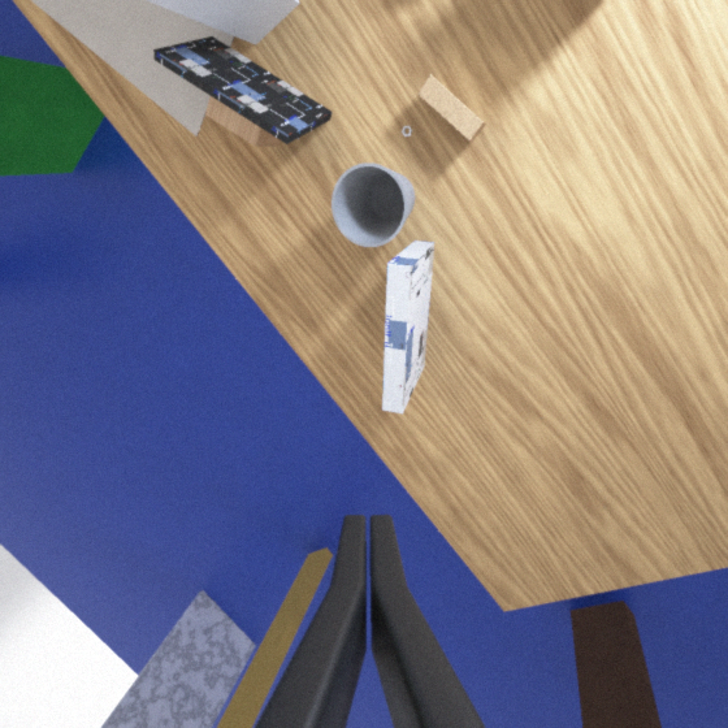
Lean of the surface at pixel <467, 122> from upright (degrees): 90
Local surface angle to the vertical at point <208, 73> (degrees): 20
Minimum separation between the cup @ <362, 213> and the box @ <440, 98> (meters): 0.065
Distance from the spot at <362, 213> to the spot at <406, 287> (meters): 0.129
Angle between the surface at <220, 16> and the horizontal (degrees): 90
